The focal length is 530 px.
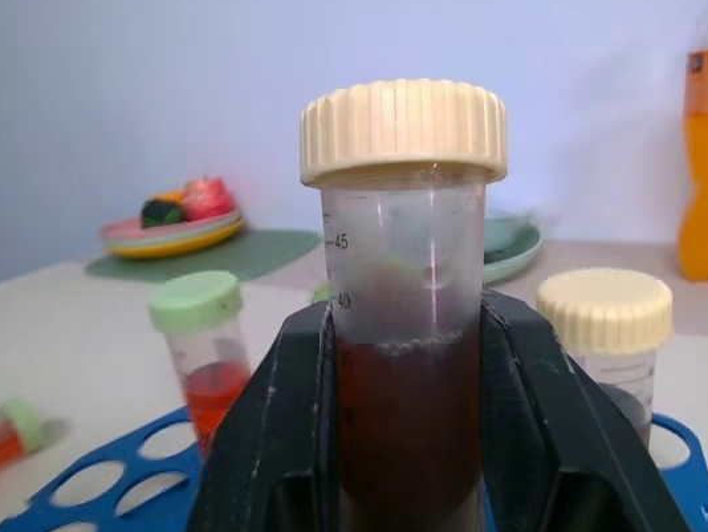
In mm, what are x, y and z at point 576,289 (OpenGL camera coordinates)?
(63, -7, -149)

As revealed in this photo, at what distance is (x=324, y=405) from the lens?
0.066 meters

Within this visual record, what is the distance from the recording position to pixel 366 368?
0.261 feet

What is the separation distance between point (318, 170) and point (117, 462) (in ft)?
0.627

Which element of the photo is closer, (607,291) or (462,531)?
(462,531)

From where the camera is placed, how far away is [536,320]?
0.077 metres

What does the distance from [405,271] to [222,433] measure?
0.033 metres

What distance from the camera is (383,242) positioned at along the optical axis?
77 millimetres

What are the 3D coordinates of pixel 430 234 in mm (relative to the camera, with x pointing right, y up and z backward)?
(11, 5, -76)

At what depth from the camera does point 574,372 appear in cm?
6.7

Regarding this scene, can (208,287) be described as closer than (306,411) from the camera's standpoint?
No

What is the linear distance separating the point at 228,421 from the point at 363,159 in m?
0.038

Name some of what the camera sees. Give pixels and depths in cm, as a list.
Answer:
- cream-capped brown tube (409, 361): 7.8 cm

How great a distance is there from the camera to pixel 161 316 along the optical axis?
189 millimetres

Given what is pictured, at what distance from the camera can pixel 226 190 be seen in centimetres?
77.3

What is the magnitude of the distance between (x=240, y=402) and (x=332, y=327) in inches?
0.89

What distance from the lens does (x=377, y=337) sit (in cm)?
7.9
